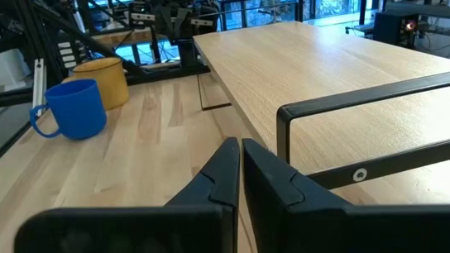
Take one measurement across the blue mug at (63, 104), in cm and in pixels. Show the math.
Real span ≈ 10.6 cm
Edge pixels: (58, 85), (74, 139)
Apparent span = √((74 − 58)² + (139 − 85)²) = 56 px
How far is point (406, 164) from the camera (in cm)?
13.5
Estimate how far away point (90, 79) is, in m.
0.506
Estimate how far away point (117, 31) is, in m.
1.774
